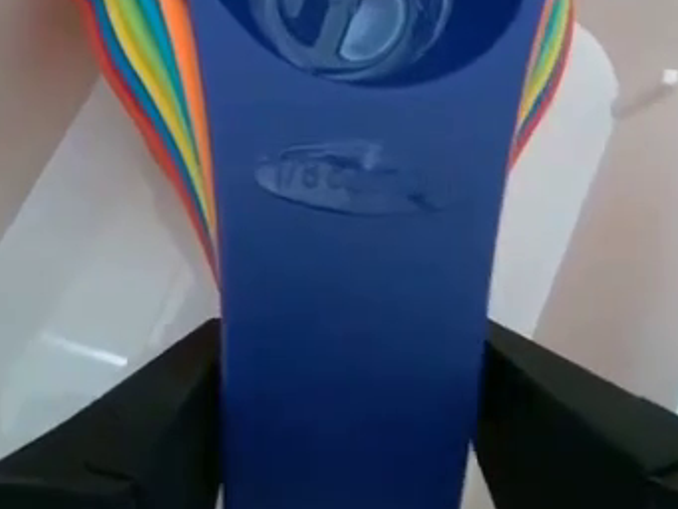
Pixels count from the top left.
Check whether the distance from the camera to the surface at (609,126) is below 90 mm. nope
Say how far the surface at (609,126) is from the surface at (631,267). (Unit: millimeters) about 39 mm
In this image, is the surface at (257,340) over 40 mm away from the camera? yep
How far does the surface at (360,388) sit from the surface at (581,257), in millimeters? about 103 mm
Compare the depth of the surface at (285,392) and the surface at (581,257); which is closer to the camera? the surface at (285,392)
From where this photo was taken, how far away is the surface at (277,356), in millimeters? about 82 mm
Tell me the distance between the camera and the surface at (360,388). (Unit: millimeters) about 85 mm
